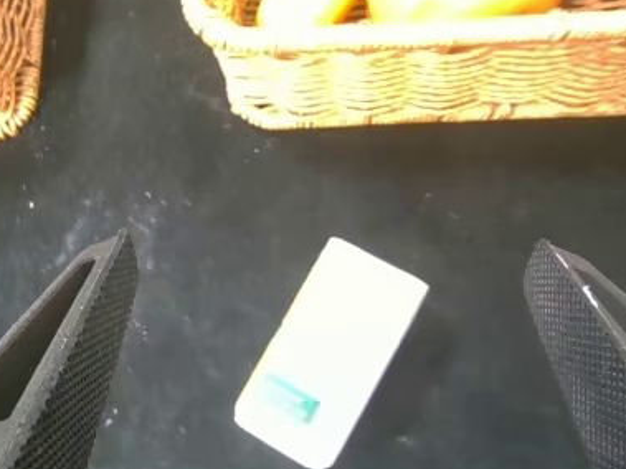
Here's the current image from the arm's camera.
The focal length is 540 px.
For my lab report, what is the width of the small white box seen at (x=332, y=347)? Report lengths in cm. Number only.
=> 4.1
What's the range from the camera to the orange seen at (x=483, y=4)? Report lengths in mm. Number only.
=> 191
